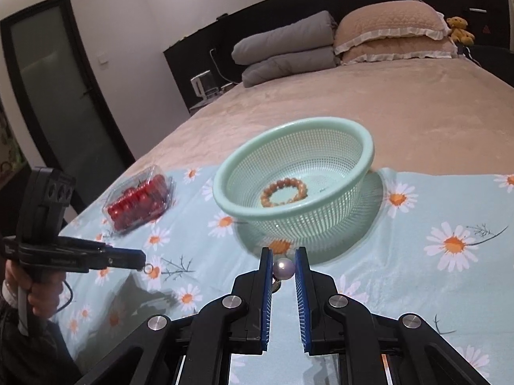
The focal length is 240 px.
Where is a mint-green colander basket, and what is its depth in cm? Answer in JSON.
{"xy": [328, 154], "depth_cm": 37.3}
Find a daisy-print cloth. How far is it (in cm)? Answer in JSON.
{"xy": [436, 266], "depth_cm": 18.9}
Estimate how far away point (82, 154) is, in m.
1.365
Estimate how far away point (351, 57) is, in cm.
115.1
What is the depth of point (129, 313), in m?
0.253
